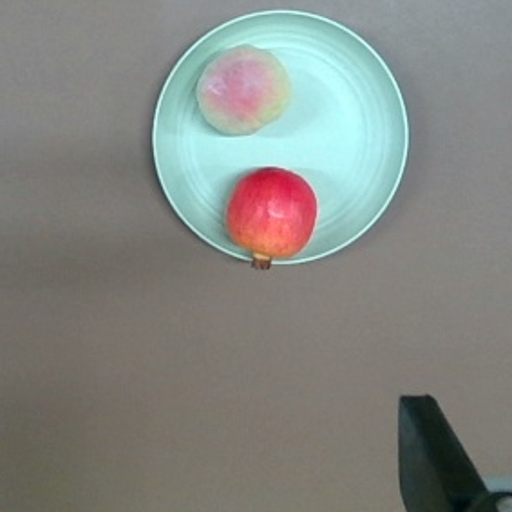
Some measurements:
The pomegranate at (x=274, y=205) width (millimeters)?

79 millimeters

